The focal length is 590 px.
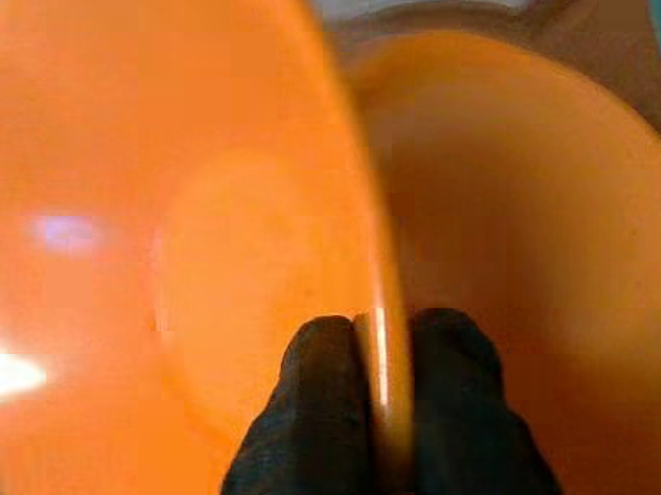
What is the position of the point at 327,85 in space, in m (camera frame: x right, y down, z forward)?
(0.000, -0.020, 0.074)

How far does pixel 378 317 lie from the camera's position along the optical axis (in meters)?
0.069

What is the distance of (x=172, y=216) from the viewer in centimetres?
19.3

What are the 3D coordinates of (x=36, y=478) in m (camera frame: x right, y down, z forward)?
(-0.099, 0.078, 0.189)

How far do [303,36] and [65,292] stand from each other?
165 mm

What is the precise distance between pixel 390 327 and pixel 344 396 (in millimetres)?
10

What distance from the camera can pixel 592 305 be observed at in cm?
11.8

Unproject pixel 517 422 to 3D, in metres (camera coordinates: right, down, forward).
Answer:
(0.021, 0.020, 0.066)

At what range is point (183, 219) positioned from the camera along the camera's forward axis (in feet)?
0.621

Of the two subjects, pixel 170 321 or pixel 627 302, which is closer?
pixel 627 302

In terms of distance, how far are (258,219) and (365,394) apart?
0.315 ft

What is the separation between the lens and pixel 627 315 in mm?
115

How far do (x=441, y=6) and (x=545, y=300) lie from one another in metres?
0.163

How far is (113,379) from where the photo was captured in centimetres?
19.9

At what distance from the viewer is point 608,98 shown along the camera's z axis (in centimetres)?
13.8

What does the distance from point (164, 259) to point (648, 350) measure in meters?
0.147

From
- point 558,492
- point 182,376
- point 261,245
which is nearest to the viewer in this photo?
point 558,492

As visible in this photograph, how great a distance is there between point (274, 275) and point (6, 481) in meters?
0.121

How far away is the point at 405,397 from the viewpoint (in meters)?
0.068

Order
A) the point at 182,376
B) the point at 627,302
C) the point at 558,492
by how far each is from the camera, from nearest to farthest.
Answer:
the point at 558,492 < the point at 627,302 < the point at 182,376

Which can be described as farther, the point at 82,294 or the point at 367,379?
the point at 82,294

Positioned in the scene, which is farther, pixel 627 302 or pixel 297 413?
pixel 627 302

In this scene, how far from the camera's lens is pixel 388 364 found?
2.67 inches
